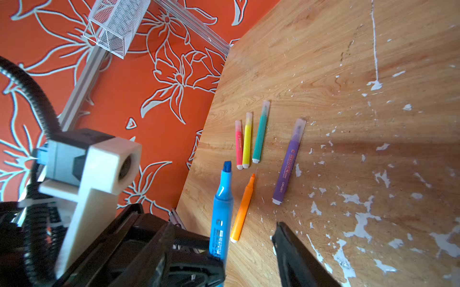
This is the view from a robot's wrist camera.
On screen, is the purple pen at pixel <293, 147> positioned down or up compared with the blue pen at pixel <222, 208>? Up
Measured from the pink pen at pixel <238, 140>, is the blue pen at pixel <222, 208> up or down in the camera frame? Down
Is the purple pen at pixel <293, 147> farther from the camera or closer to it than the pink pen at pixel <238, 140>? Closer
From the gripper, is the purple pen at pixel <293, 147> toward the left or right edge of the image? Right
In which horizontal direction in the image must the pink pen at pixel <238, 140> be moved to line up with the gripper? Left
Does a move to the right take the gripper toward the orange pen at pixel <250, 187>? Yes
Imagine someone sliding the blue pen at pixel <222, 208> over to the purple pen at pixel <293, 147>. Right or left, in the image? Right
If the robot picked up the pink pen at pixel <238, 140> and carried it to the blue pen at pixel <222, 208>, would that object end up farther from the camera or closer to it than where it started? Closer
